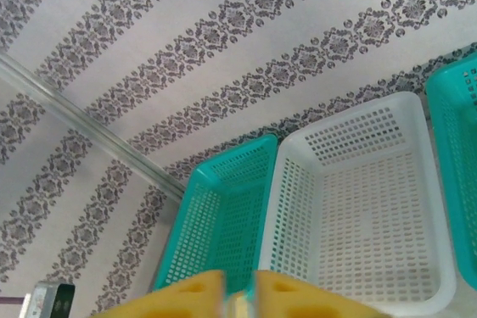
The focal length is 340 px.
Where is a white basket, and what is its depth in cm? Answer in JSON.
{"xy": [356, 228], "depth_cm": 56.1}
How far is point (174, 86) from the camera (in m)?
0.720
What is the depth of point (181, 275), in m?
0.702
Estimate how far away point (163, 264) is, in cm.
69.0
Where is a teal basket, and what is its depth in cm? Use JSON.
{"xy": [468, 91], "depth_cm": 51.3}
